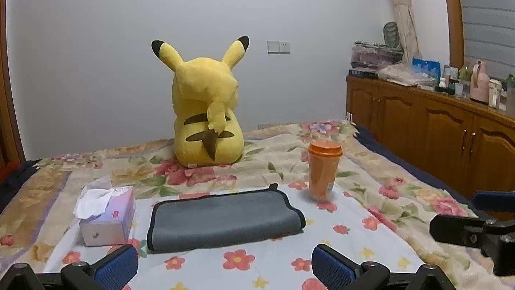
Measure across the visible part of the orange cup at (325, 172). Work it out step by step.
Actual size ≈ 14.3 cm
Endpoints: (325, 140), (325, 201)
Apparent size = 201 - 140 = 61 px
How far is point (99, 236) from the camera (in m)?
0.476
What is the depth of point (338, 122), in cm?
120.6
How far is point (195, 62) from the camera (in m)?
0.798
